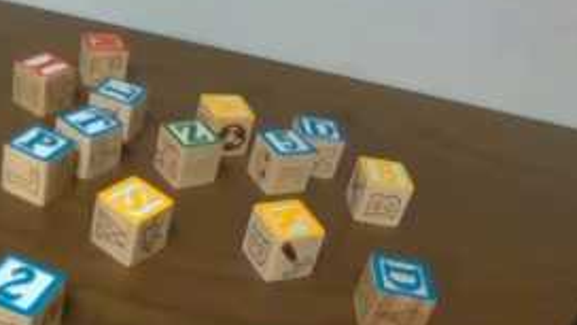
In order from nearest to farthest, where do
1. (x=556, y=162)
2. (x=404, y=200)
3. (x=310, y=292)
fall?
(x=310, y=292)
(x=404, y=200)
(x=556, y=162)

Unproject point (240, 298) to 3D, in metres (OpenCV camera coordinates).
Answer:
(-0.025, 0.069, 0.354)

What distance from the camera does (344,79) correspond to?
627 mm

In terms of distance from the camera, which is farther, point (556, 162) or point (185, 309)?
point (556, 162)

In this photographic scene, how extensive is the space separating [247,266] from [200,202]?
2.27 inches

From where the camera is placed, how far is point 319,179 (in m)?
0.470

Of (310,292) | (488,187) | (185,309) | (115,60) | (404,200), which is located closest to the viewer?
(185,309)

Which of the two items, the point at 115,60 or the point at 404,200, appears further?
the point at 115,60

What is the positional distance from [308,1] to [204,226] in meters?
0.273

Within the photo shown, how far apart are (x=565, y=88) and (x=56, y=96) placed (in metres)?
0.447

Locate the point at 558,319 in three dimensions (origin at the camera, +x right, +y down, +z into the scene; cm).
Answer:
(15.2, 8.9, 41.4)

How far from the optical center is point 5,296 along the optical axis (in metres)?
0.271

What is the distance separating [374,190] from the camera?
17.01 inches

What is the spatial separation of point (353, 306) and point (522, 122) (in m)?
0.346

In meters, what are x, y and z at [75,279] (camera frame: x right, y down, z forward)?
(-0.106, 0.058, 0.332)

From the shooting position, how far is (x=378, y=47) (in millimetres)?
619

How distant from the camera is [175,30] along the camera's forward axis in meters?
0.604

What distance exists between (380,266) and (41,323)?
168 millimetres

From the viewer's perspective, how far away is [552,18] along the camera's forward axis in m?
0.610

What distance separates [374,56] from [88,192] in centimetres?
32.1

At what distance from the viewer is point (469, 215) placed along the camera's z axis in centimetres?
48.6

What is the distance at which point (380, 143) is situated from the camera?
540 mm

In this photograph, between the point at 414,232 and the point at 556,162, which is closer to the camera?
the point at 414,232
